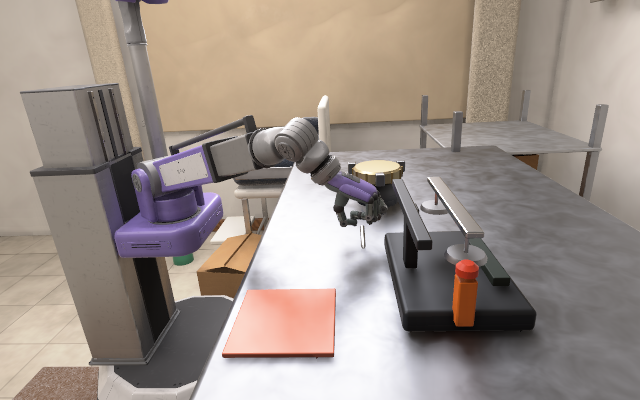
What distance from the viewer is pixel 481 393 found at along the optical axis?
43.8cm

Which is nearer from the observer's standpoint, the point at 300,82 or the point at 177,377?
the point at 177,377

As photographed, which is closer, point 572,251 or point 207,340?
point 572,251

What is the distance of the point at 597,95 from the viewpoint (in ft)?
6.479

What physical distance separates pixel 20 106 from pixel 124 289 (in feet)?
7.294

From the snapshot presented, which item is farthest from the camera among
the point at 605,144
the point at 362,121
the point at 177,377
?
the point at 362,121

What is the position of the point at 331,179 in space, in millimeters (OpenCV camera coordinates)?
(22, -39, 732)

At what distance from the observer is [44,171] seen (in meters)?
1.049

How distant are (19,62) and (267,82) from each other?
5.372 feet

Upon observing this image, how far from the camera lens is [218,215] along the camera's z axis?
1.334 m

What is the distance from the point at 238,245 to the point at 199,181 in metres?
1.072

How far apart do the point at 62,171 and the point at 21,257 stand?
2.115m

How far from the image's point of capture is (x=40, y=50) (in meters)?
2.472

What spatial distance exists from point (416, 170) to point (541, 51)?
1.666 metres

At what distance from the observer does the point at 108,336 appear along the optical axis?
124.4cm

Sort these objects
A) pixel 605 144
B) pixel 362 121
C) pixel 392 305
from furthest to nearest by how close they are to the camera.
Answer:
1. pixel 362 121
2. pixel 605 144
3. pixel 392 305

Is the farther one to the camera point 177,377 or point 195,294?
point 195,294

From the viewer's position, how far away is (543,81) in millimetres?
2376

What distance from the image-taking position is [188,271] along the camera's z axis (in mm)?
2317

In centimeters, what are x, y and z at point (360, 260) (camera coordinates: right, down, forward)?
(7.8, 11.6, 73.6)

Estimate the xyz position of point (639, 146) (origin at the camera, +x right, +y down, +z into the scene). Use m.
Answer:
(1.417, -0.237, 1.704)

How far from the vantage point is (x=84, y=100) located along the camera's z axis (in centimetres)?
103.2

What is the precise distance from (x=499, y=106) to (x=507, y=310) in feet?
6.868
